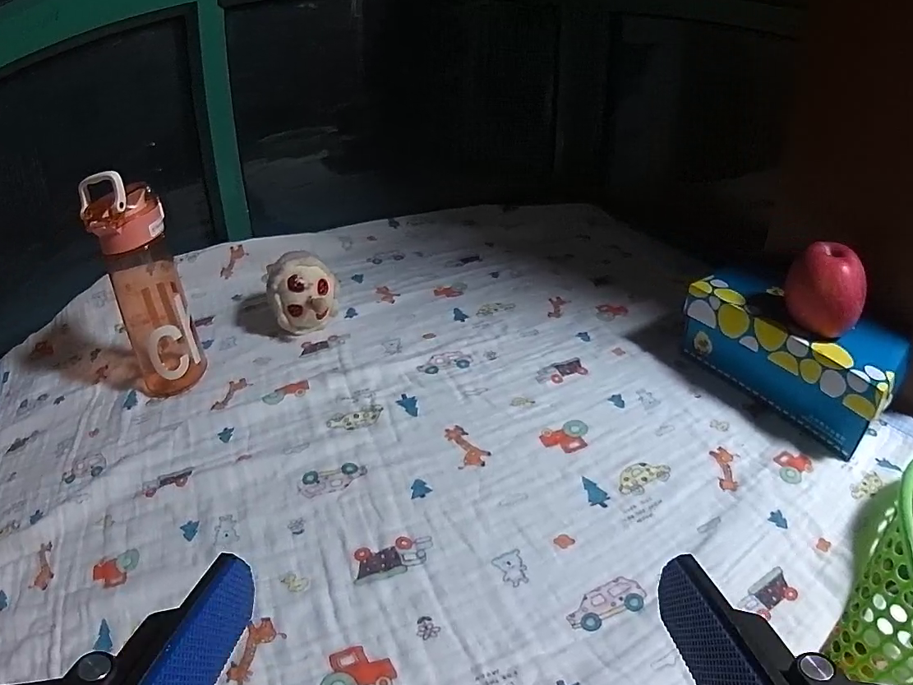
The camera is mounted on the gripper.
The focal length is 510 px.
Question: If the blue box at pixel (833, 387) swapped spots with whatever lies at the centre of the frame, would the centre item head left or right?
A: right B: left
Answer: A

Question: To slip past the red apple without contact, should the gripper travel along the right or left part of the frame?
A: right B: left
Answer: B

